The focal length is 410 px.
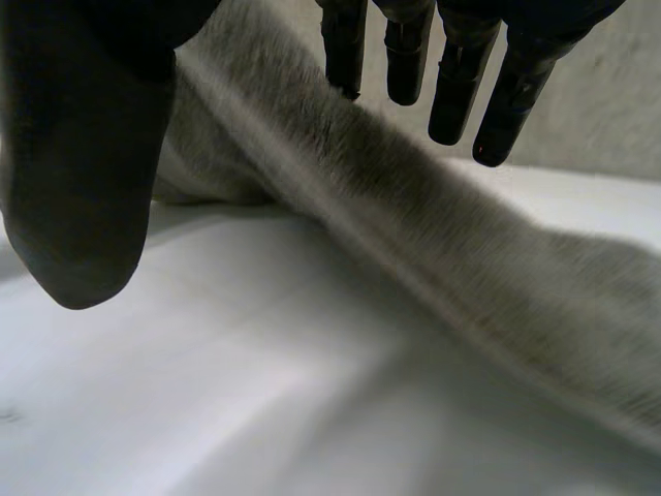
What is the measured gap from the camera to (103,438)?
23.2cm

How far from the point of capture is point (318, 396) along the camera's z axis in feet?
0.79

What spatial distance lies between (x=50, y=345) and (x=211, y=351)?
0.402ft

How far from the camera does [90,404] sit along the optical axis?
9.83 inches

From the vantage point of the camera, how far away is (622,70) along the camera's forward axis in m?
0.53

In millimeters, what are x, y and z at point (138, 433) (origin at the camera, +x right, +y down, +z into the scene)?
(-108, 109, 232)

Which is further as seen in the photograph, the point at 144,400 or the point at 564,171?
the point at 564,171

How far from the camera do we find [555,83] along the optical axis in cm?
57.4

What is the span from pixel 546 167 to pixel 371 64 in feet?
1.14

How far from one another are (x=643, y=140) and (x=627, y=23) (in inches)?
5.87

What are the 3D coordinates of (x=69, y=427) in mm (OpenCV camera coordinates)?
(-152, 108, 238)

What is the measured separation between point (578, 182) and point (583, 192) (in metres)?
0.05

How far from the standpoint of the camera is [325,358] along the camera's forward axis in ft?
0.87

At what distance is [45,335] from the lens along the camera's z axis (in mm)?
300

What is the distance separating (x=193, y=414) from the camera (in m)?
0.24

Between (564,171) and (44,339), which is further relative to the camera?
(564,171)

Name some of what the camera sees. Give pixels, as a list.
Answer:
- cloth [413,238]

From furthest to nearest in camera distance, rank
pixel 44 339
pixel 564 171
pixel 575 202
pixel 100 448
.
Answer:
pixel 564 171
pixel 575 202
pixel 44 339
pixel 100 448
